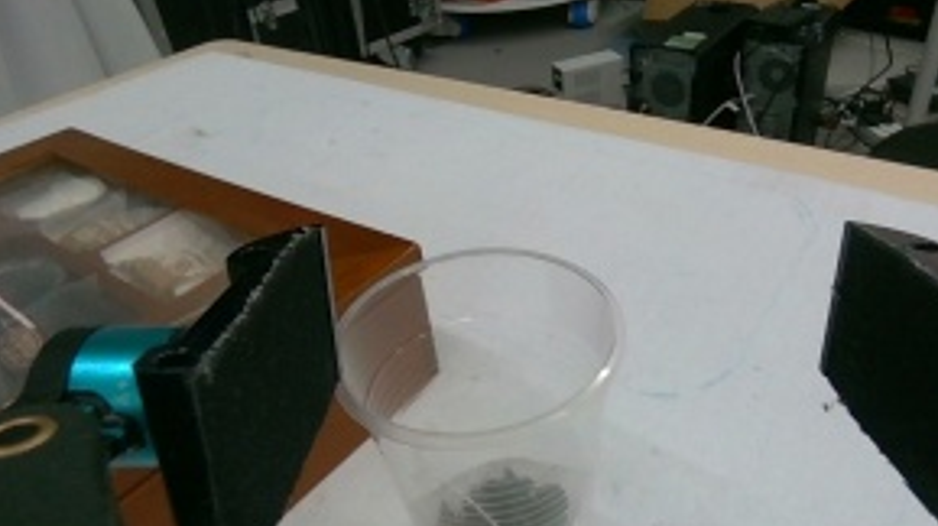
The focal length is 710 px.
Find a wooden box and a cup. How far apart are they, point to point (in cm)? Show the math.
Wooden box: at (73, 235), depth ≈ 30.6 cm
Cup: at (481, 336), depth ≈ 20.8 cm
Difference in the image plane ≈ 18.9 cm
Depth difference = 30.6 - 20.8 = 9.8 cm
Distance = √(difference in the image plane² + depth difference²) = √(18.9² + 9.8²) = 21.3 cm
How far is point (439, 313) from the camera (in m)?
0.201
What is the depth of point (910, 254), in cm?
9.3
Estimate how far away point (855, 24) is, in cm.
258.9
